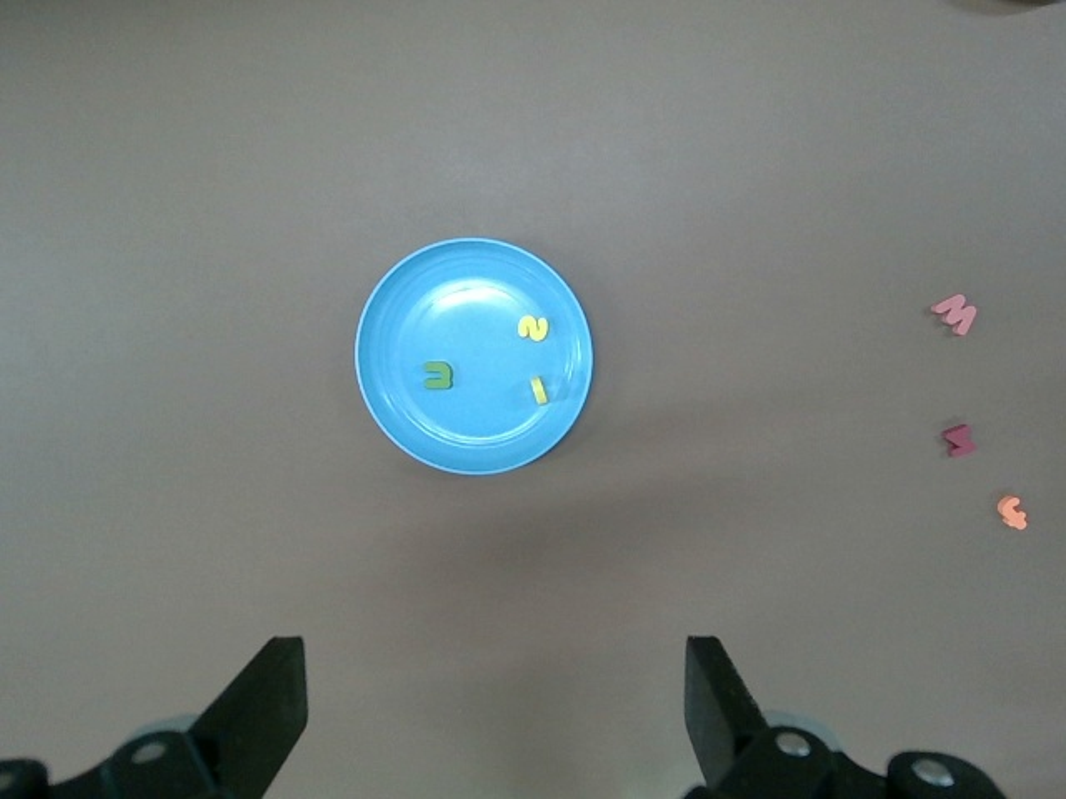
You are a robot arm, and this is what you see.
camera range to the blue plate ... 55cm
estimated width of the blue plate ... 20cm
